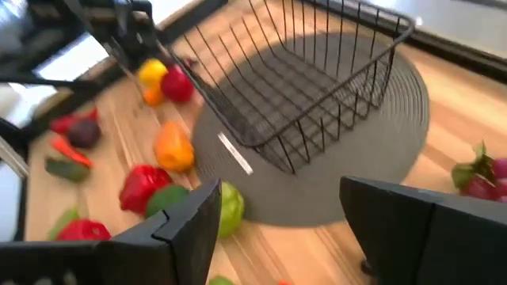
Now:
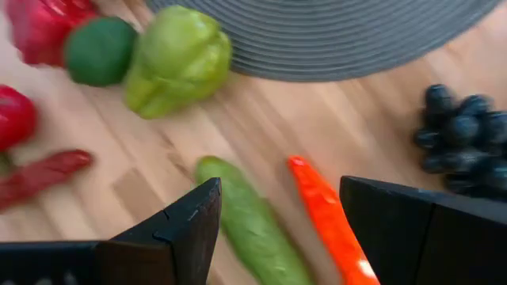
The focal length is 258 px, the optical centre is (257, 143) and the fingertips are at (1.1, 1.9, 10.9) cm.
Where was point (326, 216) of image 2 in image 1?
out of view
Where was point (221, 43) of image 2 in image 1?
[237, 201]
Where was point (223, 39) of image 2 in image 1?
[239, 198]
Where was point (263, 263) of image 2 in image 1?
out of view
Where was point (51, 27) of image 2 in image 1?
[144, 189]
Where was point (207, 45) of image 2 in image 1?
[230, 200]
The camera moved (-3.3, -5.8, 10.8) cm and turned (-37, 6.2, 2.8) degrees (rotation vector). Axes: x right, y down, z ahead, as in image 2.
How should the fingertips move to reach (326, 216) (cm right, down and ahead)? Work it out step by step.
Match in image 1: out of view, so can't triangulate
Depth by eye ~ 18.9 cm
Right of the camera = (x - centre x) * depth / focal length = (326 - 257) * 18.9 / 258 = 5.1 cm
Down from the camera = (y - centre y) * depth / focal length = (216 - 143) * 18.9 / 258 = 5.3 cm
From the fingertips = (right, down, depth) - fingertips = (5.1, 5.3, 18.9) - (1.1, 1.9, 10.9) = (4.0, 3.4, 8.0) cm
Between the fingers? no
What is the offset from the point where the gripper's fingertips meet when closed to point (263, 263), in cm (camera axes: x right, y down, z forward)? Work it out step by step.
Match in image 1: out of view, so can't triangulate
Depth by eye ~ 19.7 cm
Right of the camera = (x - centre x) * depth / focal length = (263 - 257) * 19.7 / 258 = 0.5 cm
Down from the camera = (y - centre y) * depth / focal length = (263 - 143) * 19.7 / 258 = 9.2 cm
From the fingertips = (right, down, depth) - fingertips = (0.5, 9.2, 19.7) - (1.1, 1.9, 10.9) = (-0.6, 7.3, 8.8) cm
Between the fingers? no
